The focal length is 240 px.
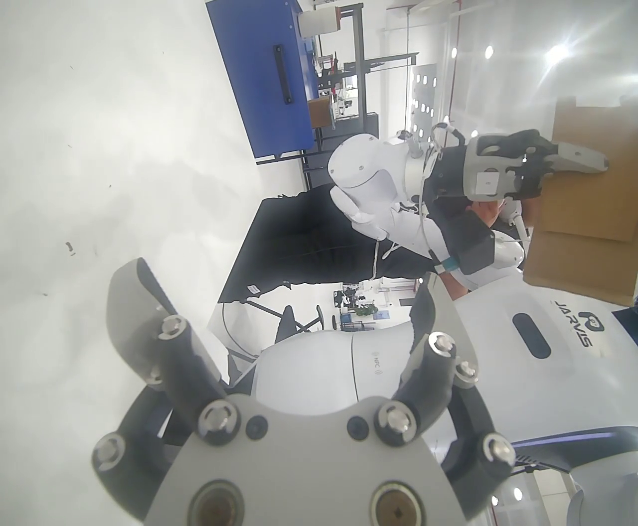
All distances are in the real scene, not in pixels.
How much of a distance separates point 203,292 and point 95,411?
19.9cm

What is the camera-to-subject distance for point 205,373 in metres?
0.071

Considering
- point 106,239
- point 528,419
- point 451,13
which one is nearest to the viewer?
point 106,239

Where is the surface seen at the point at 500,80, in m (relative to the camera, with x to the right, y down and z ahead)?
(3.710, -3.564, 4.278)

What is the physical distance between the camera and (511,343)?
1.075 feet

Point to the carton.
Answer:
(583, 215)

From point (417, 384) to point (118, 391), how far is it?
278 mm

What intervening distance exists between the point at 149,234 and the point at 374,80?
684.9cm

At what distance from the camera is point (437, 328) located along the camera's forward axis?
92 mm

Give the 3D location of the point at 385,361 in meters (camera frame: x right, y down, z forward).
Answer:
(0.126, 0.165, 0.395)

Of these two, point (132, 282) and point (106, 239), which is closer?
point (132, 282)

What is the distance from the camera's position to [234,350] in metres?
1.606

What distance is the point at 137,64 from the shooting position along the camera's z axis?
0.271 m

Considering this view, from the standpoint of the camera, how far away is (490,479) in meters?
0.055

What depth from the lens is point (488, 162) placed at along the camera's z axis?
0.711 feet

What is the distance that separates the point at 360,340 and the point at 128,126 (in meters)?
0.467

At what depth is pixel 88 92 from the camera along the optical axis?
0.211m

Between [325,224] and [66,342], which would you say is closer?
[66,342]
